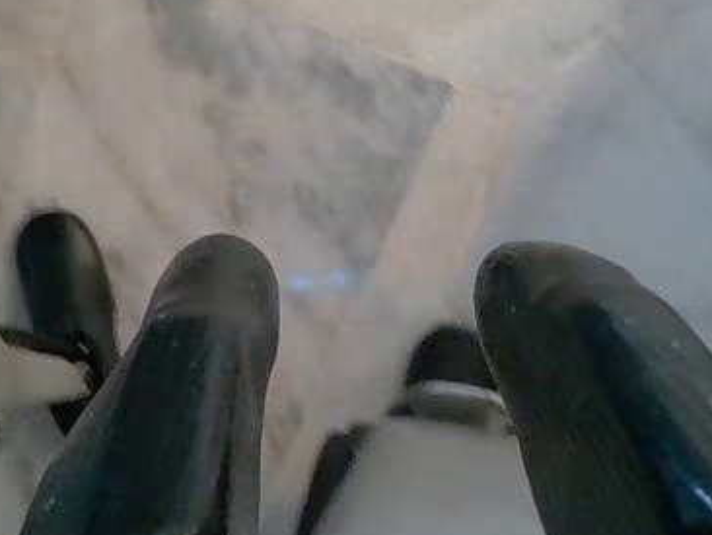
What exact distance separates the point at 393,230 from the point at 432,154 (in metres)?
0.066

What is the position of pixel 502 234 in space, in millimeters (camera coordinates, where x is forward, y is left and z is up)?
(619, -112, 26)

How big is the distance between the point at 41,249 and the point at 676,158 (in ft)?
1.634

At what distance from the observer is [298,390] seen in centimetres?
63.5

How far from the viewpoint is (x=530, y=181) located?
2.019 ft

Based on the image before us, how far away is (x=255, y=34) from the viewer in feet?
2.021

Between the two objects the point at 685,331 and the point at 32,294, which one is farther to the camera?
the point at 32,294

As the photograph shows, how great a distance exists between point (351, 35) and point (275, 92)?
0.244 ft

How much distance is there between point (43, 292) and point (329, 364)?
23.5 centimetres

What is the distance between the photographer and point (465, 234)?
2.036ft

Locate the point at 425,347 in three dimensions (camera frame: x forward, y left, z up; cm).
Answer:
(62.2, -5.2, -6.2)

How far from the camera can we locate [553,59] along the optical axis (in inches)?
23.94

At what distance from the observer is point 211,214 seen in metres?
0.629

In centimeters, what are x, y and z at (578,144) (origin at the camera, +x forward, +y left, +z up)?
(61.2, -16.9, 9.4)

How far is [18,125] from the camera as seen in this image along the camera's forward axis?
0.628 meters

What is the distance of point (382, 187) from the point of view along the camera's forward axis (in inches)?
24.44

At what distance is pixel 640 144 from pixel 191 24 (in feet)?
1.190

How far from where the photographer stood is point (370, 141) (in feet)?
2.029

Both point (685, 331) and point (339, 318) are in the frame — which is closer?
point (685, 331)

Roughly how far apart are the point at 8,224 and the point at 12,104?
10.1cm

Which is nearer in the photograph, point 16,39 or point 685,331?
point 685,331
